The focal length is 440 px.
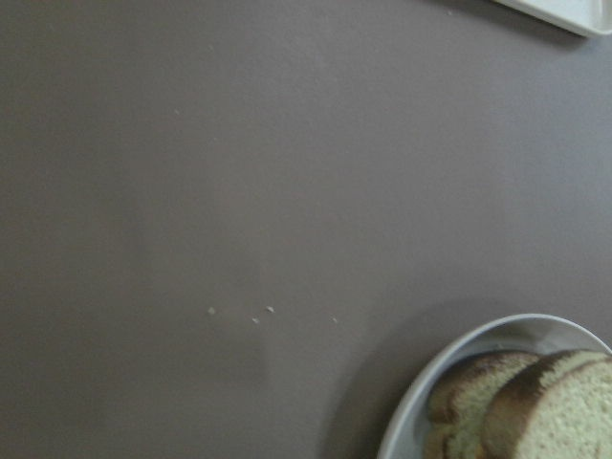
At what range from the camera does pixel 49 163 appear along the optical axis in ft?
0.623

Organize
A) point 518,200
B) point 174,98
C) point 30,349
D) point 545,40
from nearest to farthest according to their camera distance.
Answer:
1. point 30,349
2. point 174,98
3. point 518,200
4. point 545,40

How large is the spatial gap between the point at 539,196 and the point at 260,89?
198 mm

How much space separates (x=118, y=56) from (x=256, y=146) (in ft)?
0.248

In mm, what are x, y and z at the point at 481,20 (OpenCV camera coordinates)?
(118, -143, 300)

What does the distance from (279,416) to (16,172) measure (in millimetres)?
158

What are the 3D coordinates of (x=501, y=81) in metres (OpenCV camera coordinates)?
(0.131, -0.101, 0.299)

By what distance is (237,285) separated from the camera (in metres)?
0.213

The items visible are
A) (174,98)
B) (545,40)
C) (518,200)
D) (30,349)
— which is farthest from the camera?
(545,40)

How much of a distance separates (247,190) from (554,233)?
21.1cm

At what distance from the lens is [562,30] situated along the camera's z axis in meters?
0.331

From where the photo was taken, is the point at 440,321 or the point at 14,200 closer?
the point at 14,200

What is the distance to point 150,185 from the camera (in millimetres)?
204

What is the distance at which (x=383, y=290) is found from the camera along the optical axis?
0.795 feet

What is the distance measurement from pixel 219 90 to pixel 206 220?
0.067 m

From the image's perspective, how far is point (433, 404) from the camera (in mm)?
227

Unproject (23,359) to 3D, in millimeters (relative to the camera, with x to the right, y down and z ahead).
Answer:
(-113, 51, 177)

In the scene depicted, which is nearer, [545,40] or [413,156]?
[413,156]

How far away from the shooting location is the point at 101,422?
18.4 centimetres

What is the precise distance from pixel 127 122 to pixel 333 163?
4.11 inches

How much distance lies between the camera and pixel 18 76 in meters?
0.190

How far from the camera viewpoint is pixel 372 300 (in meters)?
0.239

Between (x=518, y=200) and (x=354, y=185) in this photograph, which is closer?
(x=354, y=185)
